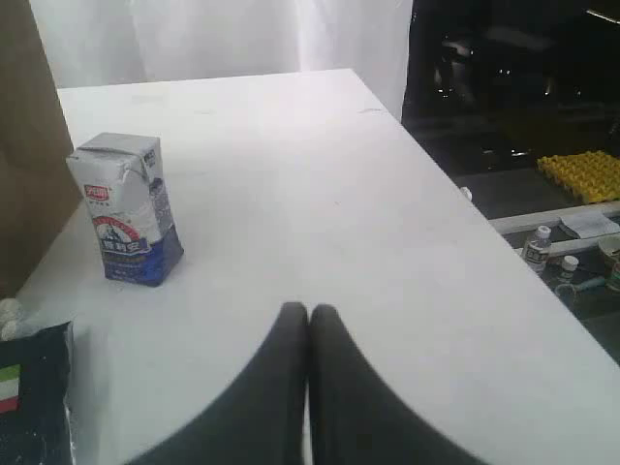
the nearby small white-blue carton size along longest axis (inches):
4.3
